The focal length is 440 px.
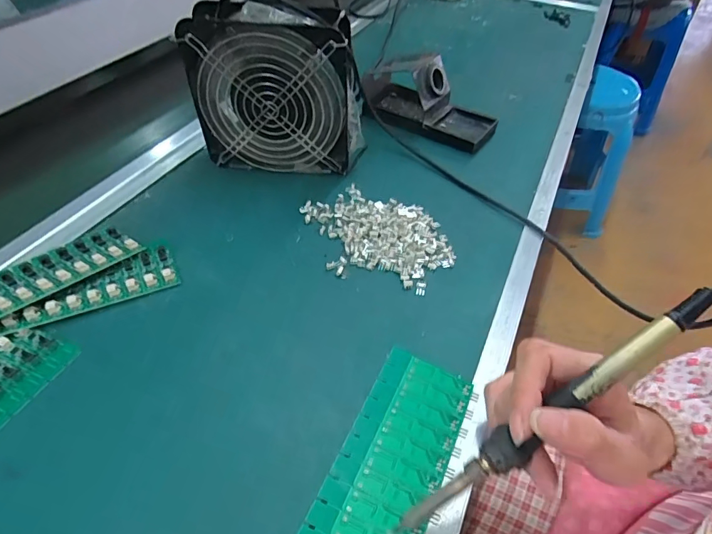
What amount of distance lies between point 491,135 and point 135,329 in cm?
44.0

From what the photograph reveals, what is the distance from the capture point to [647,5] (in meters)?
1.719

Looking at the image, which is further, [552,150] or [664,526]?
[552,150]

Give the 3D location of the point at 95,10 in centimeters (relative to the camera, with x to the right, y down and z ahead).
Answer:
(-36.1, -35.6, 64.1)

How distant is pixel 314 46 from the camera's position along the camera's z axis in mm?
393

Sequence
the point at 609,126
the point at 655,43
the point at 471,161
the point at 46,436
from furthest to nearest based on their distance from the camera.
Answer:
the point at 655,43
the point at 609,126
the point at 471,161
the point at 46,436

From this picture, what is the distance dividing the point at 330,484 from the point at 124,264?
0.258 m

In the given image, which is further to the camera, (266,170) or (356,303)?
(266,170)

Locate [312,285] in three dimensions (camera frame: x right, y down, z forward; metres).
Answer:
(-0.036, 0.016, 0.375)

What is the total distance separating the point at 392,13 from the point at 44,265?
761mm

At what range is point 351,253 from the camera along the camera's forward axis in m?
0.401

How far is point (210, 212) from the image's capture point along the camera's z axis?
1.457ft

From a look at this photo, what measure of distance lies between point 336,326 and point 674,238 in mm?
1752

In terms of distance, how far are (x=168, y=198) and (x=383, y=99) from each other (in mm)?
319

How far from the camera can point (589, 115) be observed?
52.23 inches

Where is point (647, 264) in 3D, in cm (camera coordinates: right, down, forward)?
(107.3, -0.8, 157.6)

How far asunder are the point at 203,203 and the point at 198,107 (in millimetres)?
94

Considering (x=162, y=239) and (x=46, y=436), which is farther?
(x=162, y=239)

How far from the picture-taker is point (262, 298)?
364 millimetres

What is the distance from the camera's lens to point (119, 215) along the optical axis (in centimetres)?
43.5

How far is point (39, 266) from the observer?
14.77 inches

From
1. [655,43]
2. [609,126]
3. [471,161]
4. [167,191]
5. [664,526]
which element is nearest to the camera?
[664,526]

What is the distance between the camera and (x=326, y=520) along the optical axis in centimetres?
24.5
